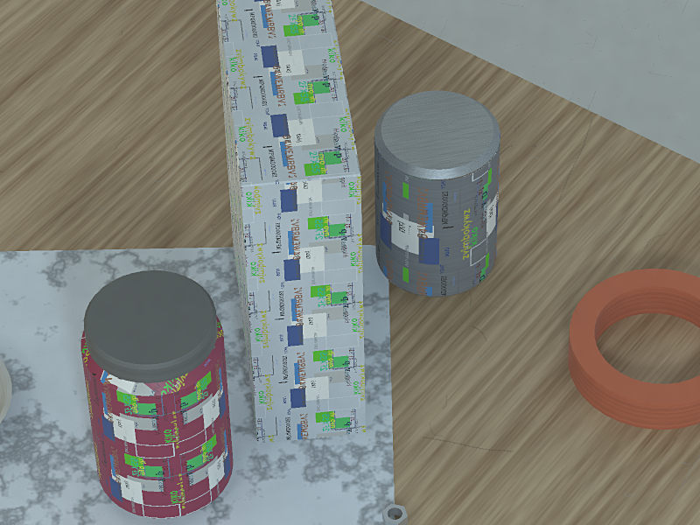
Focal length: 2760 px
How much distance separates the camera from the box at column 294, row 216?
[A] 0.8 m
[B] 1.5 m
B

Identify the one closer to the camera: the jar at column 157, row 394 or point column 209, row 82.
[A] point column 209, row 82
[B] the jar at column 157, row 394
B

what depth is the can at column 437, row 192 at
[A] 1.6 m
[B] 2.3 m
A

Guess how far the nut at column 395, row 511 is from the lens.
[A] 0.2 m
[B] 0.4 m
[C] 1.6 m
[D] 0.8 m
C

